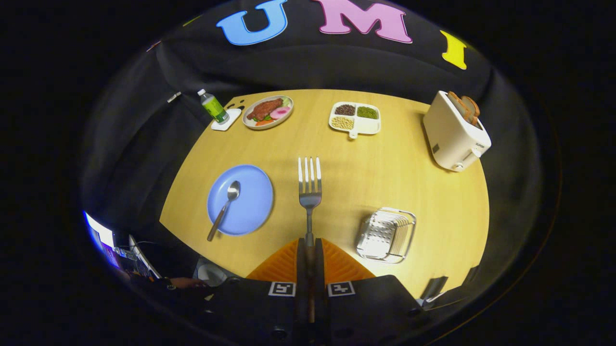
What's the depth of the blue plate near (x=248, y=204) in this frame? Reply in plain English. Answer: Looking through the camera, the blue plate near (x=248, y=204) is about 14.4 in away.
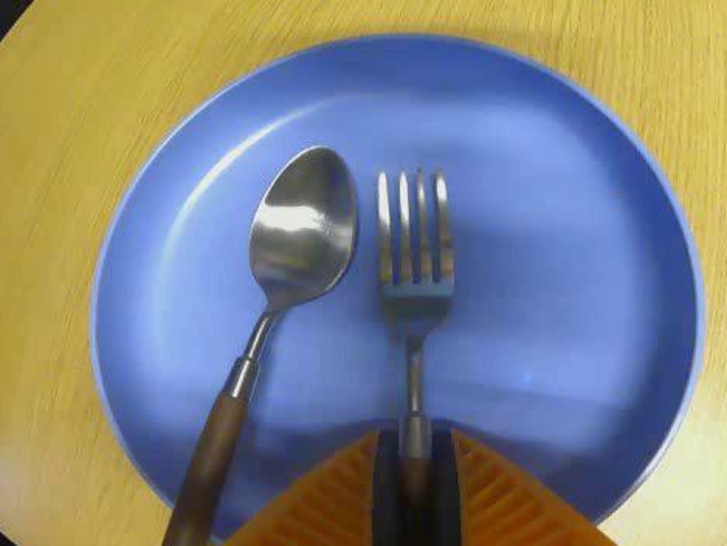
What's the depth of the metal spoon near (x=285, y=284) in this frame? Reply in plain English. Answer: Looking through the camera, the metal spoon near (x=285, y=284) is about 7.0 in away.
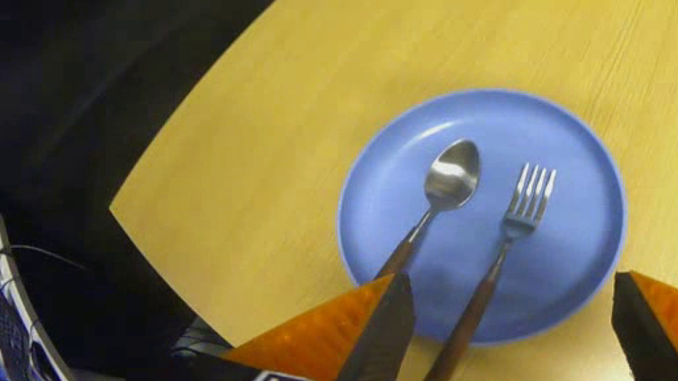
What's the depth of point (x=497, y=127) in this frame? Reply in plain English. Answer: Looking through the camera, point (x=497, y=127) is about 12.3 in away.
